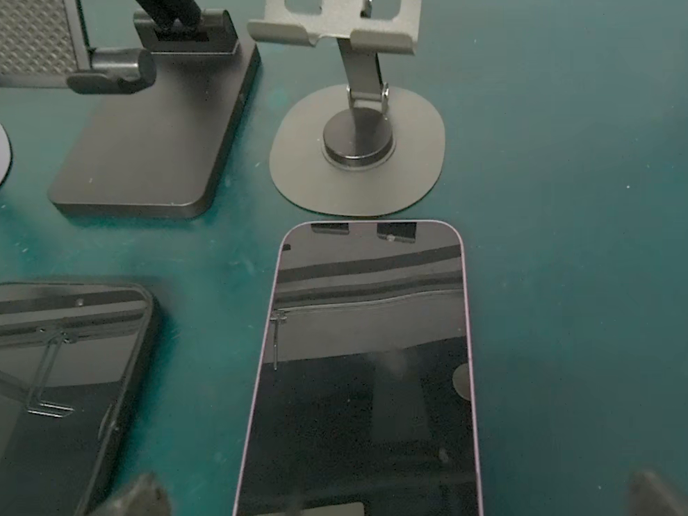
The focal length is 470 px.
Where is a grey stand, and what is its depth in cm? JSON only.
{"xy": [361, 138], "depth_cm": 22.9}
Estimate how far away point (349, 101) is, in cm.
23.6
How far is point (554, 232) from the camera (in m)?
0.20
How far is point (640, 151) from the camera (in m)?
0.23
